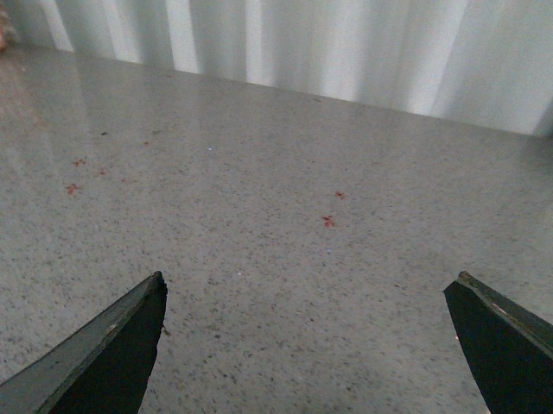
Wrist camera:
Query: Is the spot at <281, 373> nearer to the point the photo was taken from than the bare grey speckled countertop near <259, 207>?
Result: Yes.
